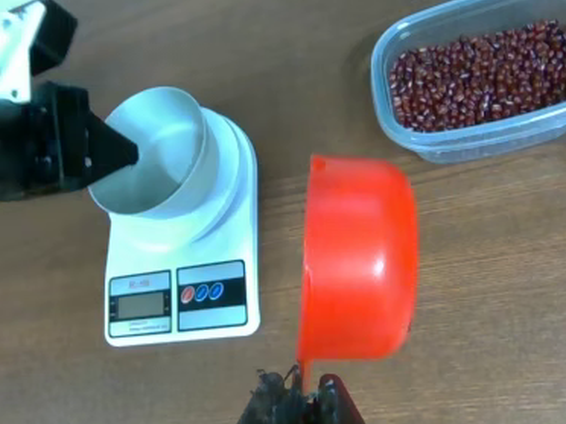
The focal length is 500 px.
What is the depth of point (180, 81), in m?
0.55
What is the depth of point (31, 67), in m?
0.33
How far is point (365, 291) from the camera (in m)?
0.09
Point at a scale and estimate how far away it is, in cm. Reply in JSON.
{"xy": [177, 202], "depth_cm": 39.9}
